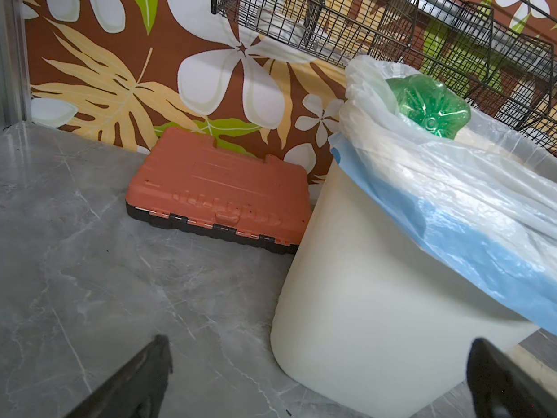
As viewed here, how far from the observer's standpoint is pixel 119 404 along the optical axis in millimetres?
83

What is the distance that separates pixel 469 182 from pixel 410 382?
0.22 metres

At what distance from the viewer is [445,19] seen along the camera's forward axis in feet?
1.35

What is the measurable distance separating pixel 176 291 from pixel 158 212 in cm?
10.4

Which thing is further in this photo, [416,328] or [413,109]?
[416,328]

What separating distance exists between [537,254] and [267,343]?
301 mm

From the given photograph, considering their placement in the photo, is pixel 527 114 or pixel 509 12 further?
pixel 527 114

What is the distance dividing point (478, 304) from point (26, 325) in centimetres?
40.0

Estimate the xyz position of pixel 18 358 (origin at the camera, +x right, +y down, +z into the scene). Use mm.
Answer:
(-224, 121, 306)

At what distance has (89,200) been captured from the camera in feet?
1.50

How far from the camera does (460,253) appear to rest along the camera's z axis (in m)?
0.15

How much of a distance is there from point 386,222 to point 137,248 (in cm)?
34.1

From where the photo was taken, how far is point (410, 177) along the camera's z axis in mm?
157

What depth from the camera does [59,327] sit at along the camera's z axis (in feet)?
1.09

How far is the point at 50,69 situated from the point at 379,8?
53.0cm

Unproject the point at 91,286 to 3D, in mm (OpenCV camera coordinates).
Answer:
(-202, 78, 371)

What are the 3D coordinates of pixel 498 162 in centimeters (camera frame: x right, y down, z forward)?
(12.9, -2.5, 15.9)

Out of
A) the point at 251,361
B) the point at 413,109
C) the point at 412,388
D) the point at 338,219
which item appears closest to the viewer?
the point at 413,109

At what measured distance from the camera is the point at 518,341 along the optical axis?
0.750 feet

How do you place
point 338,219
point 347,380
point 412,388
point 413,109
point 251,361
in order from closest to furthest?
point 413,109
point 338,219
point 412,388
point 347,380
point 251,361

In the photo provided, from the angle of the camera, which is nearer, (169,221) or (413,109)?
(413,109)

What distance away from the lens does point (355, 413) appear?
34.8cm

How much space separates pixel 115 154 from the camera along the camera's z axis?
54.3 centimetres
